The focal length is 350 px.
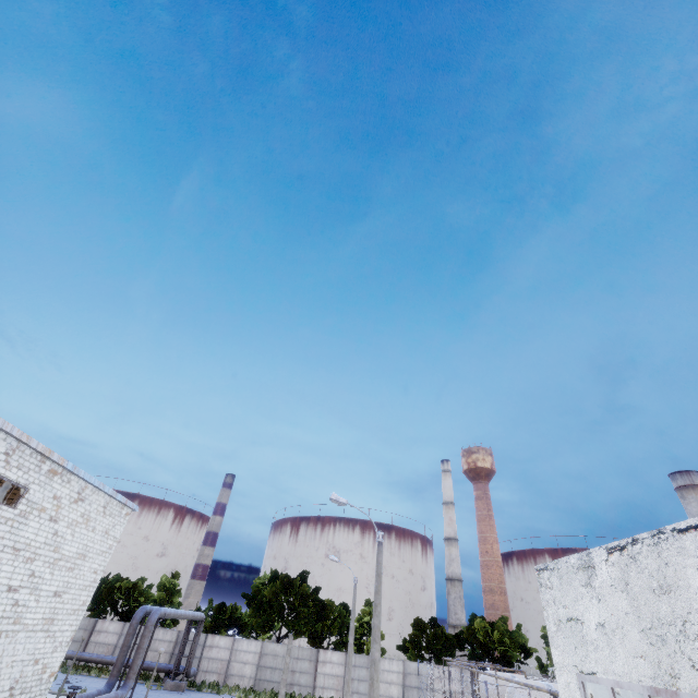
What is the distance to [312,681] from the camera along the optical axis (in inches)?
1346

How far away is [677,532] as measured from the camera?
752cm

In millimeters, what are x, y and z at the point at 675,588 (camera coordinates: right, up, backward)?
(6954, -5096, -7430)

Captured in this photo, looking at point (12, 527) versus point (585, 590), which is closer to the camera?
point (585, 590)

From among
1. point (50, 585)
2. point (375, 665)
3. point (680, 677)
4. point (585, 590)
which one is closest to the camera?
point (680, 677)

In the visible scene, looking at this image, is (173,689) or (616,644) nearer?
(616,644)

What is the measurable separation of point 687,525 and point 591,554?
3.45 metres

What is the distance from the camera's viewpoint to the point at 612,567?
9188mm

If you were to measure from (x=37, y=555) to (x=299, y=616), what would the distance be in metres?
28.2

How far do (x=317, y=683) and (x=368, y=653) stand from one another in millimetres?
6442

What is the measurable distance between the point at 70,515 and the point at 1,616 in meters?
4.96

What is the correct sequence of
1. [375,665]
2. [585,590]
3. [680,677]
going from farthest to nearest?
[375,665] → [585,590] → [680,677]

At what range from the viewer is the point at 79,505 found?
2162cm

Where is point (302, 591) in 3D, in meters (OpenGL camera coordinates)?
(-5.24, -27.42, -39.44)

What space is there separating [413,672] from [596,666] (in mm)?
35002

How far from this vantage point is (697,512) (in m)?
75.2

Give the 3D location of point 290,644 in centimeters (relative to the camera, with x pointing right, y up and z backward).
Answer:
(-543, -2745, -3247)

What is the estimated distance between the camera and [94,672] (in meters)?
31.3

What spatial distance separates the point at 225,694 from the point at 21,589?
881 inches

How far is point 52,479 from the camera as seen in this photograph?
766 inches

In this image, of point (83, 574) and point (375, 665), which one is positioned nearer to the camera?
point (375, 665)

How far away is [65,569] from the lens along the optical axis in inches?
832

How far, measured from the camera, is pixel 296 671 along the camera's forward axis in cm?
3456
